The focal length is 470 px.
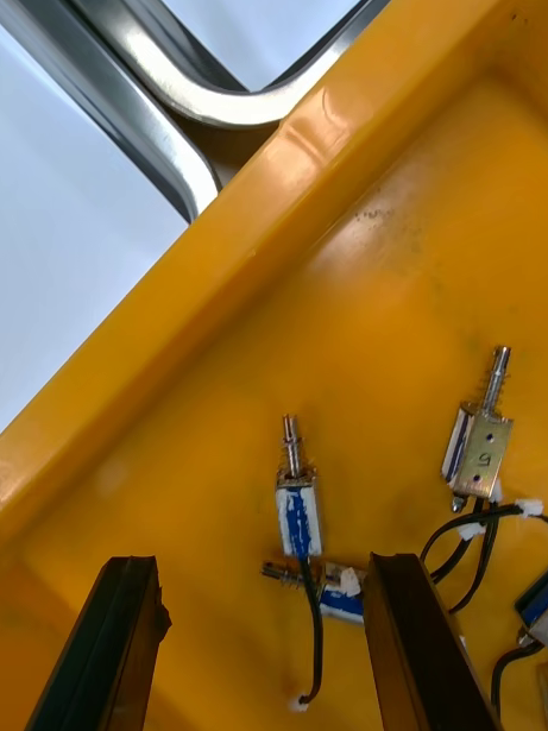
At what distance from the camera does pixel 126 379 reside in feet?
0.38

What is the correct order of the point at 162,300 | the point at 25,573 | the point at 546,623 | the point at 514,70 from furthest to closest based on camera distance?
the point at 25,573 → the point at 546,623 → the point at 514,70 → the point at 162,300

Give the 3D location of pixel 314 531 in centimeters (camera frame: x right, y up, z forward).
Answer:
(1.5, -6.1, 17.4)

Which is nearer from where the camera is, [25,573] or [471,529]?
[471,529]

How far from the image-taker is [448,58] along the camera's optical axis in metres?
0.10

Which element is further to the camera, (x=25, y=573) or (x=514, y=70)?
(x=25, y=573)

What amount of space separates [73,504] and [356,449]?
12.0 cm

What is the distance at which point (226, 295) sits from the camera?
0.12 metres

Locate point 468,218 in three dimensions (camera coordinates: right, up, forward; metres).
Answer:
(0.069, 0.052, 0.164)

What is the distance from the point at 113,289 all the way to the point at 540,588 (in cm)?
19.9

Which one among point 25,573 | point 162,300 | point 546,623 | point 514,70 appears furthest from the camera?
point 25,573

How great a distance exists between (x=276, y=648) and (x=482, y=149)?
0.21 meters

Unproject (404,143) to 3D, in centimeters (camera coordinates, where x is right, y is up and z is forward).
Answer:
(4.4, 7.5, 15.4)

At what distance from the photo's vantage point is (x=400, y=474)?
0.597 ft

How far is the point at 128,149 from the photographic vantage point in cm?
16.2

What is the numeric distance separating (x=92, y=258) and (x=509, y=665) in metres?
0.23

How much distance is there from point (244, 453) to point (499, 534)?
104 millimetres

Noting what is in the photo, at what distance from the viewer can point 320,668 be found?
0.20 meters

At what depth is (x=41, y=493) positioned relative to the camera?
0.15 metres

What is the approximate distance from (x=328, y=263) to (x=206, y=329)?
0.185 ft

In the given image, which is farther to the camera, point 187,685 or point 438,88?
point 187,685

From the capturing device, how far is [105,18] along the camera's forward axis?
13.4 centimetres

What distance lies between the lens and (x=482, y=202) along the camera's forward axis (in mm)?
163
